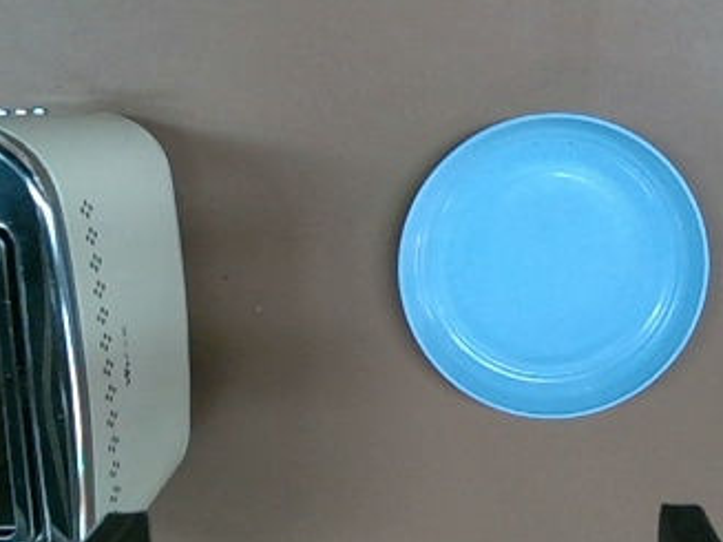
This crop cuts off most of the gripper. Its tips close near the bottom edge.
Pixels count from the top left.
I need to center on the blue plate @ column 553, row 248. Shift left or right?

right

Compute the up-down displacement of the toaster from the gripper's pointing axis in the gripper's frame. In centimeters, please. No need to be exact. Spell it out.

up: three centimetres

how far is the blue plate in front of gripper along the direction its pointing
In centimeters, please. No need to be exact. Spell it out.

forty centimetres

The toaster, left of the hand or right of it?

left

